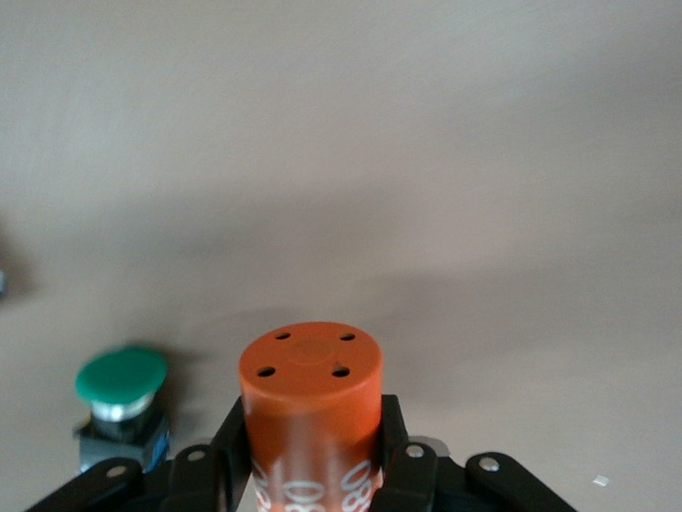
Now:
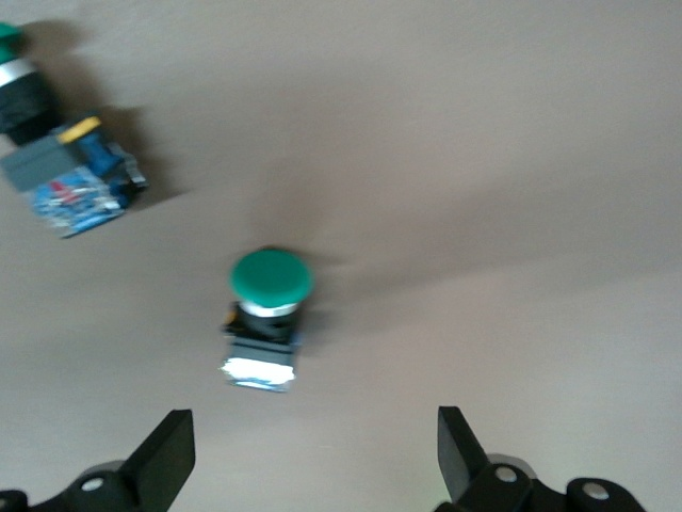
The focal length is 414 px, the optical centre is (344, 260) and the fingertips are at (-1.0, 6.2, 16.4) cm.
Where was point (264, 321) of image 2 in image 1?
[111, 424]
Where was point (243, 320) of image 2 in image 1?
[95, 426]
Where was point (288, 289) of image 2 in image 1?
[135, 387]
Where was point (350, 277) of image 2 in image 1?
[218, 373]
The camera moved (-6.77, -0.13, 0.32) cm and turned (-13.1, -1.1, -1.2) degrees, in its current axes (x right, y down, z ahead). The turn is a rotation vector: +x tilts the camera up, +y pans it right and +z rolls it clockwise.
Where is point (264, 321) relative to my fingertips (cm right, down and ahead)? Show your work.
Same point in image 1: (111, 424)
Lens distortion: small
Without the rotation = (111, 424) rotated by (13.1, 1.1, 1.2) degrees = (132, 316)
Shift in x = 132 - 264 = -132 px
Pixels from centre = 132 - 344 = -212 px
Depth = (focal length × move right - pixels from centre × move ahead) / shift = (414 × (-6.77) - (-212) × 0.32) / (-132) = (-2802.78 - (-67.84)) / (-132) = -2734.94 / (-132) = 20.7 cm
Right of the camera = (x - centre x) × depth / focal length = (264 - 344) × 20.7 / 414 = -4.0 cm
Down from the camera = (y - centre y) × depth / focal length = (321 - 260) × 20.7 / 414 = 3.1 cm
Offset = (right, down, depth) - fingertips = (-4.0, 3.1, 20.7) - (-1.0, 6.2, 16.4) = (-3.0, -3.1, 4.3) cm
If I closed now, would that point be between the fingertips? no
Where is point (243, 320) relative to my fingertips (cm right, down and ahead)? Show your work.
Same point in image 1: (95, 426)
Lens distortion: small
Without the rotation = (95, 426) rotated by (13.1, 1.1, 1.2) degrees = (118, 318)
Shift in x = 118 - 243 = -125 px
Pixels from centre = 118 - 344 = -226 px
Depth = (focal length × move right - pixels from centre × move ahead) / shift = (414 × (-6.77) - (-226) × 0.32) / (-125) = (-2802.78 - (-72.32)) / (-125) = -2730.46 / (-125) = 21.8 cm
Right of the camera = (x - centre x) × depth / focal length = (243 - 344) × 21.8 / 414 = -5.3 cm
Down from the camera = (y - centre y) × depth / focal length = (320 - 260) × 21.8 / 414 = 3.2 cm
Offset = (right, down, depth) - fingertips = (-5.3, 3.2, 21.8) - (-1.0, 6.2, 16.4) = (-4.3, -3.0, 5.4) cm
If I closed now, would that point be between the fingertips? no
